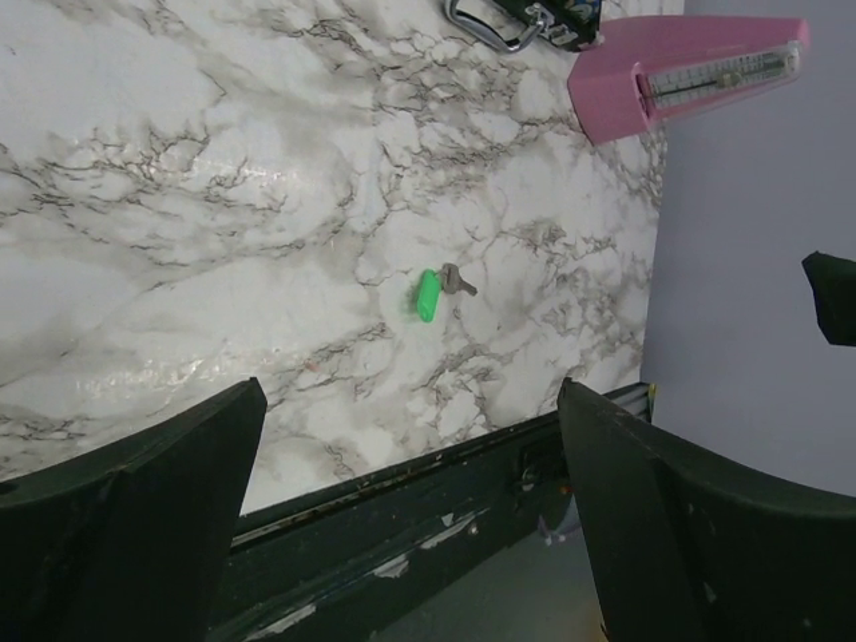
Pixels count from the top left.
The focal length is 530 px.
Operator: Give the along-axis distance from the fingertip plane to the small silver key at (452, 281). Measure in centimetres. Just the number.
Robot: 24
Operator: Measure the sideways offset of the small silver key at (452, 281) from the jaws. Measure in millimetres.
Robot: 25 to the right
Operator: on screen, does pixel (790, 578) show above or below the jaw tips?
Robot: below
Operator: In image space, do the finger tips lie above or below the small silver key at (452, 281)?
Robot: below
